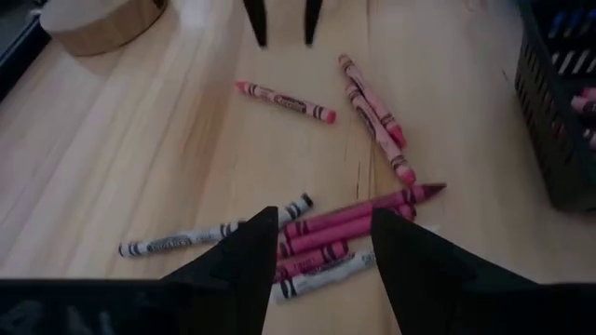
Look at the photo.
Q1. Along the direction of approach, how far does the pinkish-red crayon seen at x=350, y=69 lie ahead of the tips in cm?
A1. 13.9 cm

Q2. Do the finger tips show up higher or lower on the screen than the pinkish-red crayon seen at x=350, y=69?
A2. lower

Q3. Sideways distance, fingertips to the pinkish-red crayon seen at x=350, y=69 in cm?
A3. 2.7 cm right

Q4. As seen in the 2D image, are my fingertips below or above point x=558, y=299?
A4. above

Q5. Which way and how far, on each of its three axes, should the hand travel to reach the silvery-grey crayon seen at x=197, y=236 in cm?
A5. 7.1 cm left, 4.3 cm down and 5.8 cm forward

